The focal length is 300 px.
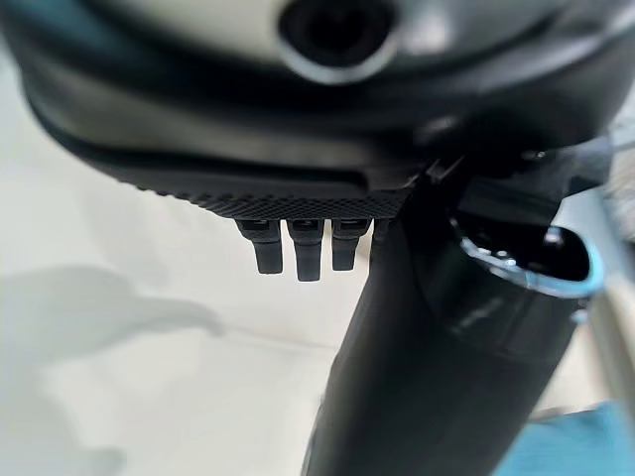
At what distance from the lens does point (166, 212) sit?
25.8 cm

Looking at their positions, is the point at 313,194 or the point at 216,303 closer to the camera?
the point at 313,194

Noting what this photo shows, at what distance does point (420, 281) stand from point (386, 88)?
0.04 m

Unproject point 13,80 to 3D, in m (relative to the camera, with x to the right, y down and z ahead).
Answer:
(-0.224, -0.119, 0.205)

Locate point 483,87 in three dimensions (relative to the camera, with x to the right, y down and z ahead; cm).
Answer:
(2.4, -2.6, 4.7)

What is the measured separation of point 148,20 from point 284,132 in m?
0.03

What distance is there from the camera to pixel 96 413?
8.35 inches

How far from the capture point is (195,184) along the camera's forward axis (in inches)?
2.71

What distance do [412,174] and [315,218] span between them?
4.0cm

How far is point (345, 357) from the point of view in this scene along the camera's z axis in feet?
0.30

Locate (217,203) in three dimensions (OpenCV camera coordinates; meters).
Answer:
(-0.031, -0.013, 0.082)

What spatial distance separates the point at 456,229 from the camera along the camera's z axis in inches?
2.54

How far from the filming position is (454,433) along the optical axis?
72 millimetres

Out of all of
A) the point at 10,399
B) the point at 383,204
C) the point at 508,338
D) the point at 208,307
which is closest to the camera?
the point at 508,338

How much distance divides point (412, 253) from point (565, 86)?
3.9 centimetres

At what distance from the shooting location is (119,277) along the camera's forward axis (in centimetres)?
23.0

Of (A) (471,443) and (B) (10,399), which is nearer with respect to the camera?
(A) (471,443)

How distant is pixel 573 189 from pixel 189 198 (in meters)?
0.09

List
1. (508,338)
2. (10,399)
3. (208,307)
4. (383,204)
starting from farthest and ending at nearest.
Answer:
1. (208,307)
2. (10,399)
3. (383,204)
4. (508,338)

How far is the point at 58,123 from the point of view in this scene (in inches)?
2.15

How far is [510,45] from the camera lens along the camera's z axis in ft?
0.14

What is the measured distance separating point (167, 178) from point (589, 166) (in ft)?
0.30

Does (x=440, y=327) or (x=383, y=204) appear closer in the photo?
(x=440, y=327)
